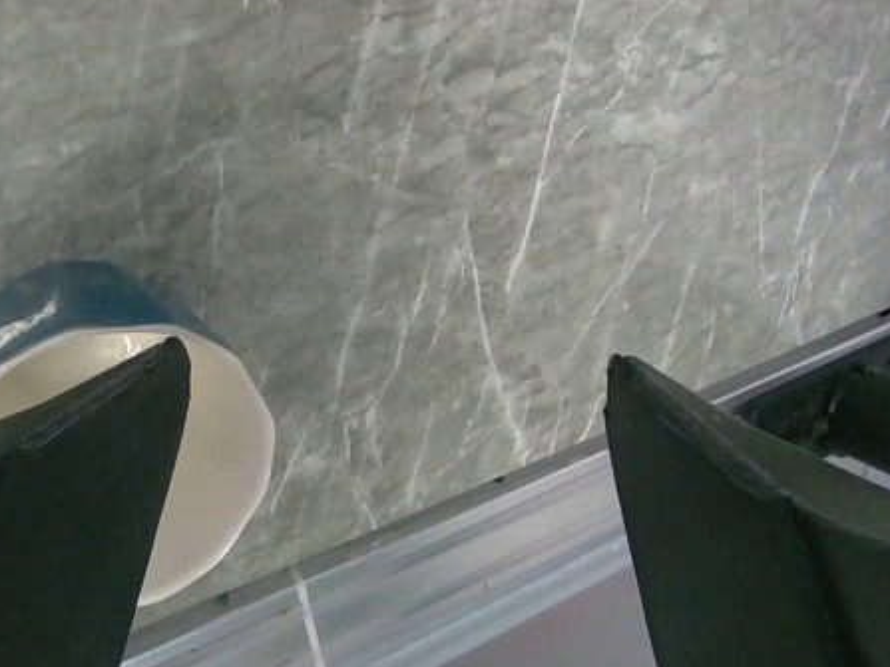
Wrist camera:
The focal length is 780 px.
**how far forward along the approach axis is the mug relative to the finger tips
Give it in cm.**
Still 2.8 cm.

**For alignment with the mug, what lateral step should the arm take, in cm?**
8.5 cm left, more or less.

